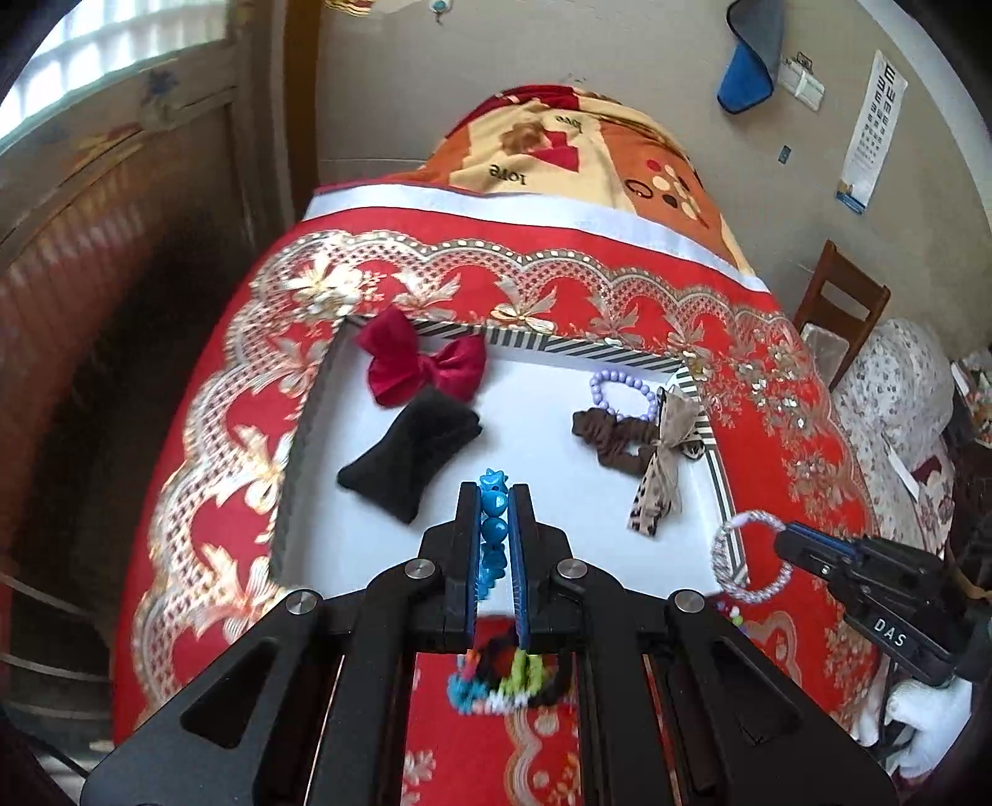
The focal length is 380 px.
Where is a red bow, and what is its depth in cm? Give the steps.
Location: (397, 371)
Edges: (360, 346), (478, 385)
Size in the image = √((478 − 360)² + (385 − 346)²) = 124 px
Real size ≈ 10.3 cm
Depth = focal length × real size ÷ size in the image = 380 × 10.3 ÷ 124 = 31.6 cm
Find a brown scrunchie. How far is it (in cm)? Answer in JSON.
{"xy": [597, 426], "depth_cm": 29.4}
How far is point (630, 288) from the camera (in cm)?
43.1
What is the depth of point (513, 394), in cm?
32.9
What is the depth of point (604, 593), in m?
0.067
